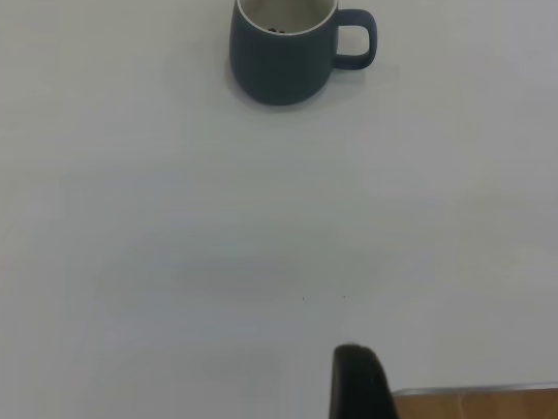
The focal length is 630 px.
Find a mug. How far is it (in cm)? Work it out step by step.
Position in the image: (274, 66)
Opposite edges: (229, 47), (376, 47)
Size in pixels = 376 − 229 = 147 px
Actual size ≈ 12.8 cm
Distance = focal length × actual size / size in pixels = 630 × 12.8 / 147 = 54.9 cm
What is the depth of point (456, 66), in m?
0.585
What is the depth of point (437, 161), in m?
0.542
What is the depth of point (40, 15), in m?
0.607
